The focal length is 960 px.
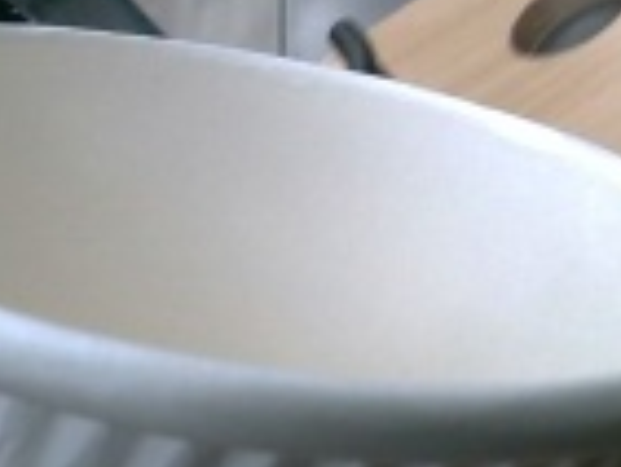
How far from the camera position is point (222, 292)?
121 mm

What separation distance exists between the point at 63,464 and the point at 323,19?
2.06 meters

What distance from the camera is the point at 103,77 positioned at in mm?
118

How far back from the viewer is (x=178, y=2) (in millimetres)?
2682

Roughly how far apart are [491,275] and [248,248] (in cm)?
3.3

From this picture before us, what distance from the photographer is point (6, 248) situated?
10.8 centimetres

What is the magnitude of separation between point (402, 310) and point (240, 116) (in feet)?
0.11

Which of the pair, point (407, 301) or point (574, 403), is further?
point (407, 301)

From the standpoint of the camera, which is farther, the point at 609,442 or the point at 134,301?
the point at 134,301

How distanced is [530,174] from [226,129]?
3.9 centimetres

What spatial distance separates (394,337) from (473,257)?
0.042 ft

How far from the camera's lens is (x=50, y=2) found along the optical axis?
1761mm

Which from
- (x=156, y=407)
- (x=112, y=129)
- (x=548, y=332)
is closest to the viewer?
(x=156, y=407)

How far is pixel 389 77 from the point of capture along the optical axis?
0.46 m

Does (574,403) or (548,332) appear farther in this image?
(548,332)

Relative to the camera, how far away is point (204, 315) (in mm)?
121

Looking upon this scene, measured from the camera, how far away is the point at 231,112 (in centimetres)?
12.3

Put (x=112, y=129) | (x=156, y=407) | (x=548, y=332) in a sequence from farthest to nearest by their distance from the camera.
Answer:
(x=112, y=129), (x=548, y=332), (x=156, y=407)

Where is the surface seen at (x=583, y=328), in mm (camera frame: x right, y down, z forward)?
(23, 8, 92)

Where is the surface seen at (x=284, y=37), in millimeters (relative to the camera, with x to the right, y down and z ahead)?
(-65, -423, 2121)

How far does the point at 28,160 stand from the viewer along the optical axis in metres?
0.11

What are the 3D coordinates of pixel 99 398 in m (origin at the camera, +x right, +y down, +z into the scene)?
(-0.010, 0.008, 0.046)

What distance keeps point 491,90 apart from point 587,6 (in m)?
0.05
